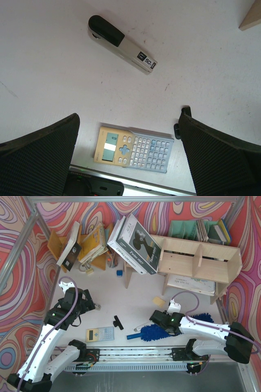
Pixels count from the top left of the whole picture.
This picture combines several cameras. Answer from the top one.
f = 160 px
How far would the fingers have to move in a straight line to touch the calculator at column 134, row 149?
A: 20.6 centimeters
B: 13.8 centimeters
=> A: 20.6 centimeters
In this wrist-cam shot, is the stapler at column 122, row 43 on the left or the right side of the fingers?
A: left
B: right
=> A: left
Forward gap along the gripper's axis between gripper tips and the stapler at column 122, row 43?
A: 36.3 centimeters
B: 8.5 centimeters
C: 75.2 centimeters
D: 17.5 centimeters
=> D: 17.5 centimeters
